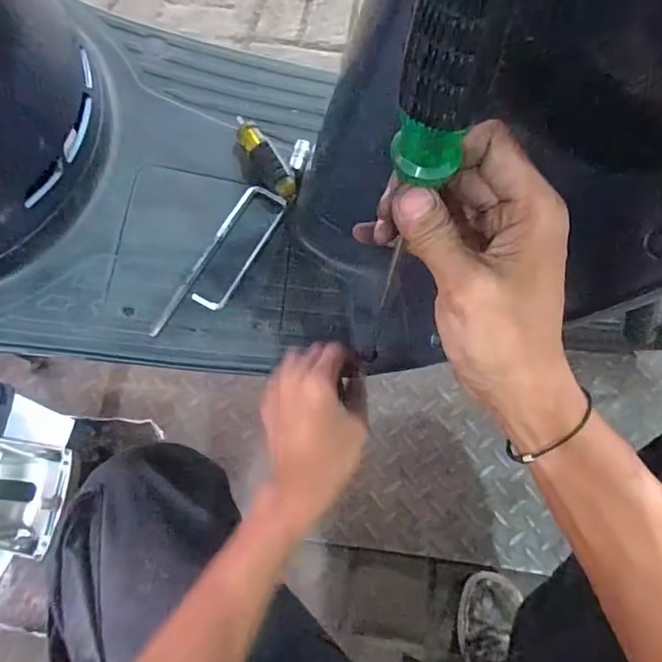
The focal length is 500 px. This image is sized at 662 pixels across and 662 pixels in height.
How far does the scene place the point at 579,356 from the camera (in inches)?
32.54

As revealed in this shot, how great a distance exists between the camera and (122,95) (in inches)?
21.52

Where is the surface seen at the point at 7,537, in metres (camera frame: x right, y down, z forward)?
(-0.422, 0.269, 0.652)

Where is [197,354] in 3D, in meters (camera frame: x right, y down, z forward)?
(-0.130, 0.023, 0.487)

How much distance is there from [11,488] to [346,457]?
0.546m

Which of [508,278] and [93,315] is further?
[93,315]

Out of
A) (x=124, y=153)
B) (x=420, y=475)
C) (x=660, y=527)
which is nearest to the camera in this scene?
(x=660, y=527)

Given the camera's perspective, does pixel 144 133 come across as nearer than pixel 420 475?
Yes

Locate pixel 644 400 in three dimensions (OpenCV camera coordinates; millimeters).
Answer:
(481, 107, 770)

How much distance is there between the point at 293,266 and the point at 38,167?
0.252 m

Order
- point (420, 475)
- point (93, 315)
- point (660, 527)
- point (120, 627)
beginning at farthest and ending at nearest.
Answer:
point (420, 475) > point (93, 315) > point (120, 627) > point (660, 527)

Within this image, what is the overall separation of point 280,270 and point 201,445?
356mm

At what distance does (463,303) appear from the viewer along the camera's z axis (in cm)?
22.5

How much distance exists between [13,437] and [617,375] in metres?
0.905

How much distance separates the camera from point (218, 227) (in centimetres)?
52.8

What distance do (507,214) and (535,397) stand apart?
0.086 m

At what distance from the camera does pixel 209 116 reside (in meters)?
0.572

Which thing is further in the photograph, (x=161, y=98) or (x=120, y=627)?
(x=161, y=98)

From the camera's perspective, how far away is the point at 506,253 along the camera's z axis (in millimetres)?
232

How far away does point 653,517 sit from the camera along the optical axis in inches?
8.82

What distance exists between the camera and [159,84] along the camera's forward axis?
0.574 metres

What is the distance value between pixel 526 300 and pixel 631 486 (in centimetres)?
9.7

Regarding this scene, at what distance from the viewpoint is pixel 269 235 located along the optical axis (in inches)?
21.05
